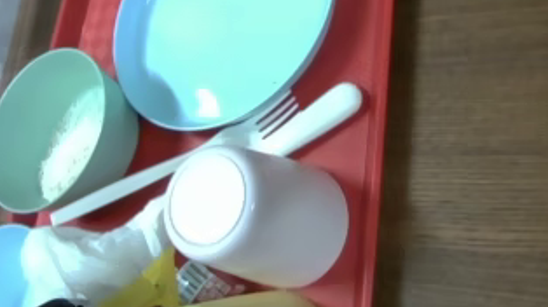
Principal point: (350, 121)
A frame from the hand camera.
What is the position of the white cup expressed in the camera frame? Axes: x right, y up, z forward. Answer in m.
(-0.044, -0.040, 0.257)

